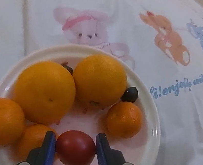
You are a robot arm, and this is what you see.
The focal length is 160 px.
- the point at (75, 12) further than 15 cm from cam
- Yes.
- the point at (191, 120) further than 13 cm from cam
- Yes.
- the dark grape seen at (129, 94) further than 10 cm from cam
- Yes.
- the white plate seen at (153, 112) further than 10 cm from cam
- Yes.
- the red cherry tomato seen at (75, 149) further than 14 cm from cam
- No.
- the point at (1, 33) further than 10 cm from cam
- Yes.
